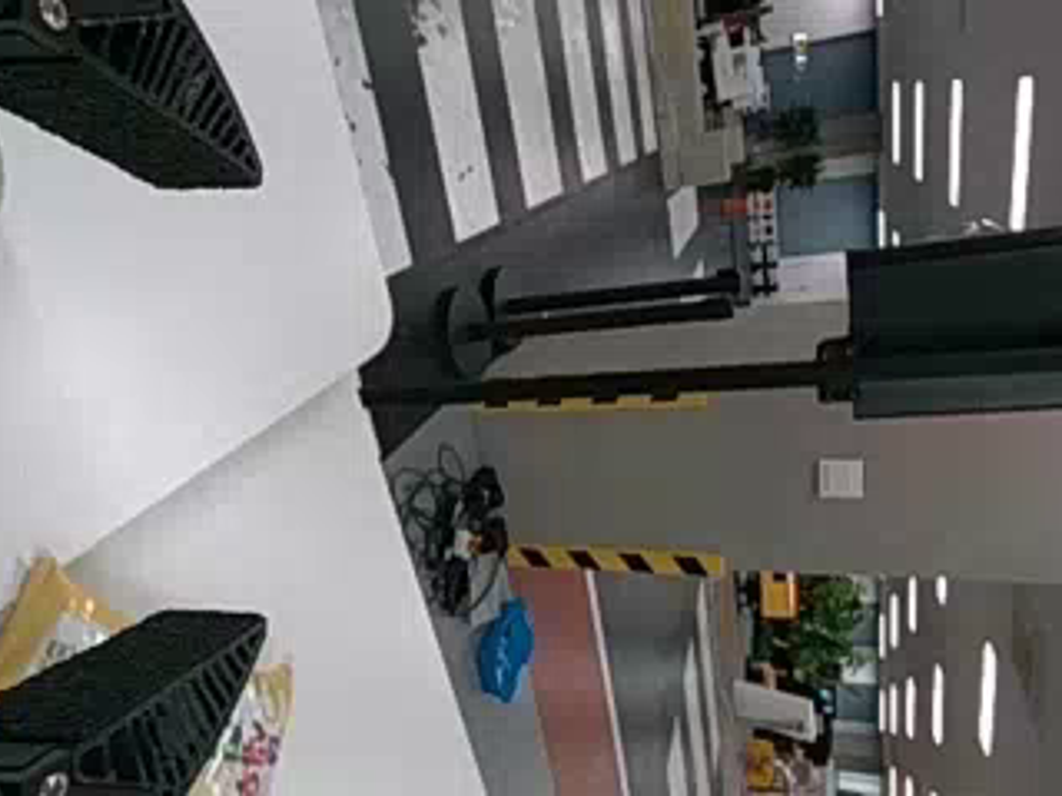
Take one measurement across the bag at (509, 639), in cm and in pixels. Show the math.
True span ≈ 32.9 cm
Endpoints: (488, 692), (523, 606)
Span in the image = √((523 − 488)² + (692 − 606)²) = 93 px
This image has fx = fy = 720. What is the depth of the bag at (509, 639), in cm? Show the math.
Depth = focal length × true span / span in the image = 720 × 32.9 / 93 = 254.7 cm
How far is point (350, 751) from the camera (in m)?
0.61
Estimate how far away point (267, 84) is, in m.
0.48
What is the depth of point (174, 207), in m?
0.41
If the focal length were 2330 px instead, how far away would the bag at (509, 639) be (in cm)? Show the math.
Depth = focal length × true span / span in the image = 2330 × 32.9 / 93 = 824.3 cm
